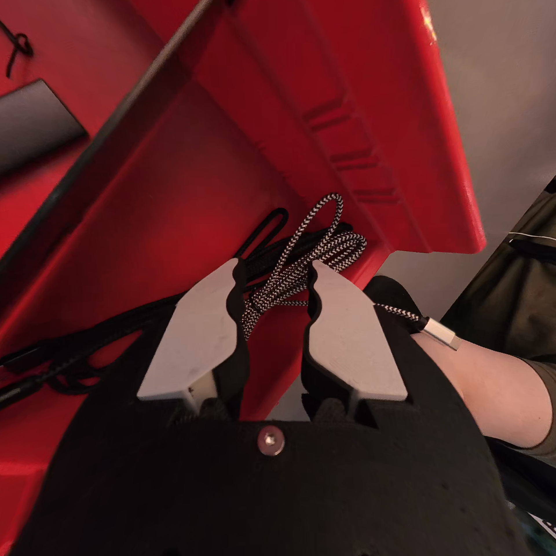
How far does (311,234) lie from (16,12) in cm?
15.7

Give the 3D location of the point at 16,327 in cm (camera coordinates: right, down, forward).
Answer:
(-13.8, 2.6, 12.3)

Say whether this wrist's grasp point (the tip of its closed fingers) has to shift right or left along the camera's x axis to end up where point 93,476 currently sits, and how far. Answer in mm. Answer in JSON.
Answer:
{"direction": "left", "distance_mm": 38}

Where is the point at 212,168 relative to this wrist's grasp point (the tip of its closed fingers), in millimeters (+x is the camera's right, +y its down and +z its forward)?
(-39, -56, -5)

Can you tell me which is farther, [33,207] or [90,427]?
[33,207]

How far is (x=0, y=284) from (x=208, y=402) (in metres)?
0.067

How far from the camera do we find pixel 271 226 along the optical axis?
170 mm

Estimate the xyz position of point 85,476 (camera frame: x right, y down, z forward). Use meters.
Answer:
(-0.040, 0.041, 0.048)

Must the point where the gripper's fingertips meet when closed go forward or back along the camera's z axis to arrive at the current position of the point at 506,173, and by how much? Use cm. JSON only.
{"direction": "forward", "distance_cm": 14.3}

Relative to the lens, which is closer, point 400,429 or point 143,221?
point 400,429

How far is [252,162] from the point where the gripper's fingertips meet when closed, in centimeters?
6.6

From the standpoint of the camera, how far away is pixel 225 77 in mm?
109

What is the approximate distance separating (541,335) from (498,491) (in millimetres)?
396

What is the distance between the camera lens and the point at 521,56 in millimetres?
227

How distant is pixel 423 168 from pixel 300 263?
7.6 cm

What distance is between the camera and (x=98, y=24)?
100mm

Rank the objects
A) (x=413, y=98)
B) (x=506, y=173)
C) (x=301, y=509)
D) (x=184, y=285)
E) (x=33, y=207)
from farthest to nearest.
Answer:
(x=506, y=173)
(x=184, y=285)
(x=33, y=207)
(x=413, y=98)
(x=301, y=509)

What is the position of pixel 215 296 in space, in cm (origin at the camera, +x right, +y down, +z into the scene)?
(-2.6, 0.8, 9.8)

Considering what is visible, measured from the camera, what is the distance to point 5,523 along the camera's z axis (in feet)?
0.283

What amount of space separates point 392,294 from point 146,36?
0.848ft

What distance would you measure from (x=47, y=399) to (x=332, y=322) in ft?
0.530

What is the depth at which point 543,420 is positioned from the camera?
232mm

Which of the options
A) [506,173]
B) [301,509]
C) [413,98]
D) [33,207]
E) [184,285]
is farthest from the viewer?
[506,173]

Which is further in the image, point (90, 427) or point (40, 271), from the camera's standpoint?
point (40, 271)

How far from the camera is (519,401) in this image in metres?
0.235

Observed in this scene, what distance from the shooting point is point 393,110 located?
0.079 metres

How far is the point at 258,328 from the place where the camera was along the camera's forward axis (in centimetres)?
19.3
